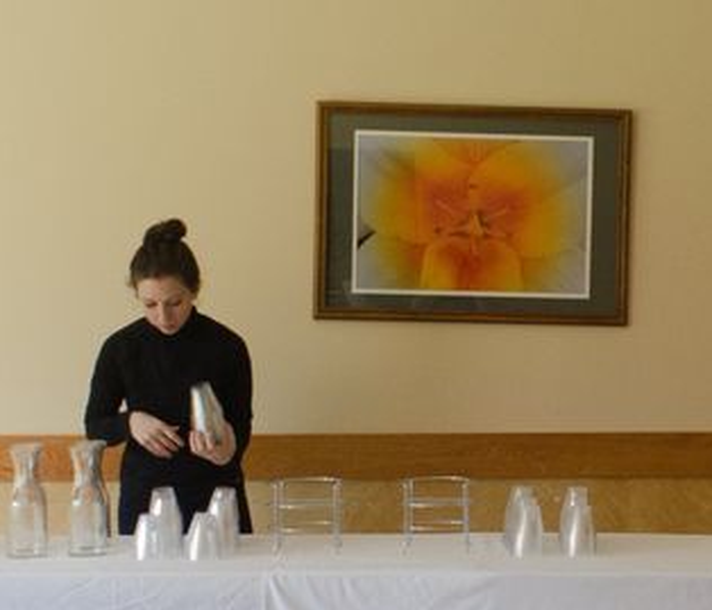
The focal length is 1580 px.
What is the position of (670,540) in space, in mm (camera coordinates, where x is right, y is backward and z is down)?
(798, -3966, 599)

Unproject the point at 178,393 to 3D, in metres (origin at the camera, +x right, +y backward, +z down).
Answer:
(-0.46, -4.13, 0.23)

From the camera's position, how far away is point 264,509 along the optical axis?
4751mm

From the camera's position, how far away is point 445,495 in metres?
4.73

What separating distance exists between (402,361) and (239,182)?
72 cm

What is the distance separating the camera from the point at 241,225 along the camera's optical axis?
476 cm

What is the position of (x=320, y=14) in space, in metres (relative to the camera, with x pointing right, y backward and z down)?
(-0.10, -4.74, -0.86)

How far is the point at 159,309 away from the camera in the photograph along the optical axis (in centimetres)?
401

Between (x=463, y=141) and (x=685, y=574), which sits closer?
(x=685, y=574)

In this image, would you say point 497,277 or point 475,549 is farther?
point 497,277

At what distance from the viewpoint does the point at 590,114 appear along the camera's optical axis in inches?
186

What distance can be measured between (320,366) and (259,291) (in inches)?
11.4

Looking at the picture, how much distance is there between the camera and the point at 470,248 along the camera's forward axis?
15.6ft

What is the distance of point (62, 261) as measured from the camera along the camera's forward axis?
187 inches

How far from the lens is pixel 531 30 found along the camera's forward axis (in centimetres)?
474

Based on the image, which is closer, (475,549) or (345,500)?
(475,549)

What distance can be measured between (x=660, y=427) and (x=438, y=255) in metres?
0.86

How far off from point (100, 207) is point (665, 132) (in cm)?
170

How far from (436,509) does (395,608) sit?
1.11m

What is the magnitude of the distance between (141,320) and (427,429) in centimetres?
103

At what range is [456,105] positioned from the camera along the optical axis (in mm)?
4728
